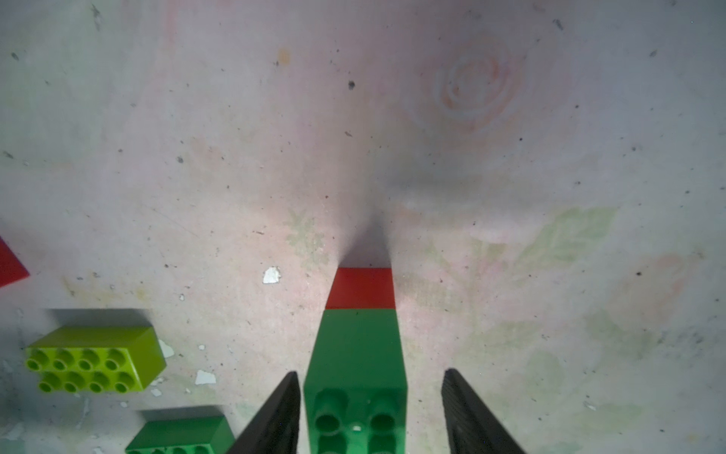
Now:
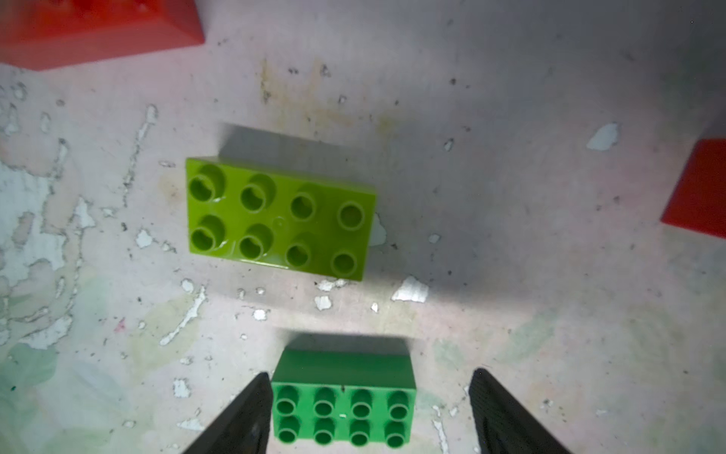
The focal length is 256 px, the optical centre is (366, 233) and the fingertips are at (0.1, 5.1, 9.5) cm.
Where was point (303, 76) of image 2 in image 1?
[86, 280]
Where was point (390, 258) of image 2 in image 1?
[182, 362]
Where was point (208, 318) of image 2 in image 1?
[96, 410]
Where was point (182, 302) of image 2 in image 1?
[76, 404]
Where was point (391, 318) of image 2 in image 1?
[201, 395]
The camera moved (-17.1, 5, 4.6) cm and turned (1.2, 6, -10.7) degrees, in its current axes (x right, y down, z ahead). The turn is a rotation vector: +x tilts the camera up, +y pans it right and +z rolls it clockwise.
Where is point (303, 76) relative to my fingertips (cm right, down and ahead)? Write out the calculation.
Same point in image 1: (86, 280)
Lens distortion: small
With the camera's turn undone = (86, 280) rotated by (-1.2, -6, 10.7) degrees = (13, 229)
Shift in x = 13 - 303 = -290 px
Pixels from centre = 13 - 366 = -353 px
Depth = (focal length × move right - pixels from centre × move ahead) / shift = (256 × (-17.1) - (-353) × 4.6) / (-290) = (-4377.6 - (-1623.8)) / (-290) = -2753.8 / (-290) = 9.5 cm
Right of the camera ≈ -2.3 cm
Down from the camera ≈ -5.5 cm
Offset = (right, down, depth) - fingertips = (-2.3, -5.5, 9.5) - (0.1, 5.1, 9.5) = (-2.4, -10.6, 0.0) cm
If I closed now, would that point be between the fingertips? no
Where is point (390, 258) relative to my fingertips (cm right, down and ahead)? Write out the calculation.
Same point in image 1: (182, 362)
Lens distortion: small
With the camera's turn undone = (182, 362) rotated by (-1.2, -6, 10.7) degrees = (111, 338)
Shift in x = 111 - 390 = -279 px
Pixels from centre = 111 - 366 = -255 px
Depth = (focal length × move right - pixels from centre × move ahead) / shift = (256 × (-17.1) - (-255) × 4.6) / (-279) = (-4377.6 - (-1173)) / (-279) = -3204.6 / (-279) = 11.5 cm
Right of the camera = (x - centre x) × depth / focal length = (390 - 366) × 11.5 / 256 = 1.1 cm
Down from the camera = (y - centre y) × depth / focal length = (258 - 233) × 11.5 / 256 = 1.1 cm
Offset = (right, down, depth) - fingertips = (1.1, 1.1, 11.5) - (0.1, 5.1, 9.5) = (1.0, -4.0, 2.0) cm
If I closed now, would that point be between the fingertips? no
